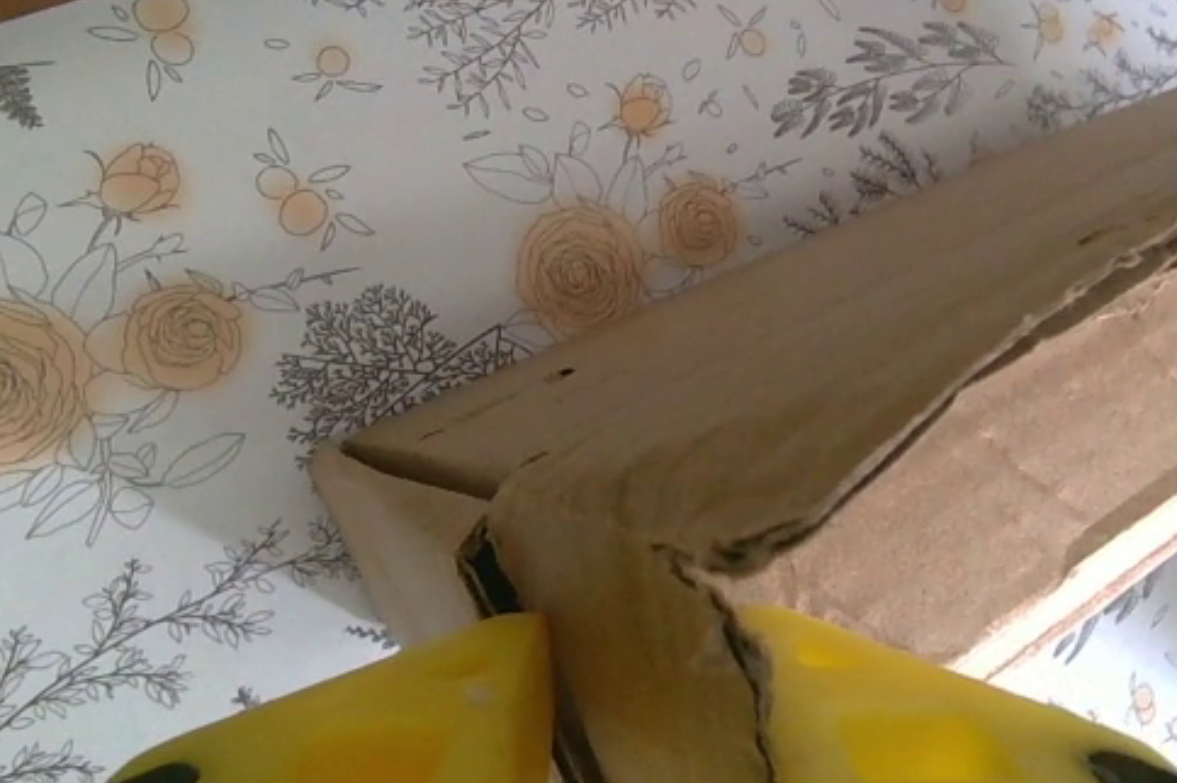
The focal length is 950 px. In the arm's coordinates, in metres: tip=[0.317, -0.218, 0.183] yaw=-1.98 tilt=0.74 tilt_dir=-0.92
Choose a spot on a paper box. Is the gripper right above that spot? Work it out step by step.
Paper box: at (927, 429)
Where the gripper would land: (644, 656)
Error right in the picture ≈ 0.032 m
Error up in the picture ≈ 0.022 m
Picture right, in the arm's axes = (cos(yaw), sin(yaw)) = (cos(-1.98), sin(-1.98)) = (-0.398, -0.917)
Picture up, in the arm's axes = (-sin(yaw), cos(yaw)) = (0.917, -0.398)
Move = error right * picture right + error up * picture up = 0.032 * (-0.398, -0.917) + 0.022 * (0.917, -0.398) = (0.007, -0.038) m
Goal = tip + move = (0.317, -0.218) + (0.007, -0.038) = (0.324, -0.256) m
Length of the move = sqrt(0.007^2 + (-0.038)^2) = 0.039 m
Lined up (within 0.02 m)? 0.039 >= 0.02, so no
